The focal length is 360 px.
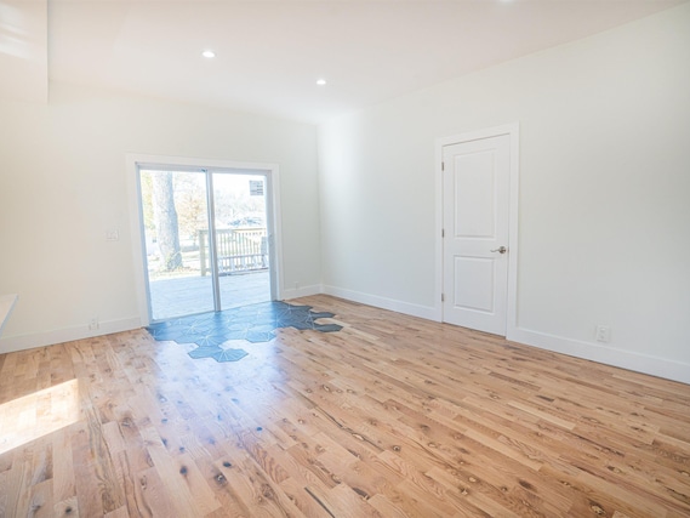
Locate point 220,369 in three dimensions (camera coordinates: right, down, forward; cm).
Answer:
(-112, 99, 321)

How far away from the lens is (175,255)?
486 centimetres

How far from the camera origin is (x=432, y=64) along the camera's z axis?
11.7 feet

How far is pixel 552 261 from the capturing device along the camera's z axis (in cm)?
341

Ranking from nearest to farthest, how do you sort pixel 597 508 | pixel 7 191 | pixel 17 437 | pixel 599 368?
pixel 597 508 → pixel 17 437 → pixel 599 368 → pixel 7 191

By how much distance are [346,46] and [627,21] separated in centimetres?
221

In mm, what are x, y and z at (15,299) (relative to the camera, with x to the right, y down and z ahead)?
(-2236, 271, 2433)

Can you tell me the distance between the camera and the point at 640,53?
2796 mm

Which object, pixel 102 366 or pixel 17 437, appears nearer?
pixel 17 437

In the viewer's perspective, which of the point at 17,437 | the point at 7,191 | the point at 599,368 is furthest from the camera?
the point at 7,191

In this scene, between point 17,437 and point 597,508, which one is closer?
point 597,508

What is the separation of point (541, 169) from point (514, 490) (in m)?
2.78

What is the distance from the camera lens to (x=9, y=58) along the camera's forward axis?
2764 millimetres

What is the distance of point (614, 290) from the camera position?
3.07 meters

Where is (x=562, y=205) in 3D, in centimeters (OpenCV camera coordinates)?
(199, -49, 330)

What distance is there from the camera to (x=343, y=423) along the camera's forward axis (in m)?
2.33

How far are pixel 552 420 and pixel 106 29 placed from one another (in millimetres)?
4251

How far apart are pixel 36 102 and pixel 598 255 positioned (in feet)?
18.5

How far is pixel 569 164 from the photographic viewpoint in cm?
322

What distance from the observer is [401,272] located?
4.84m

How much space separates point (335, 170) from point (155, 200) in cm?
261

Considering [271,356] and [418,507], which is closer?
[418,507]

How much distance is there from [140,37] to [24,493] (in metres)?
3.14
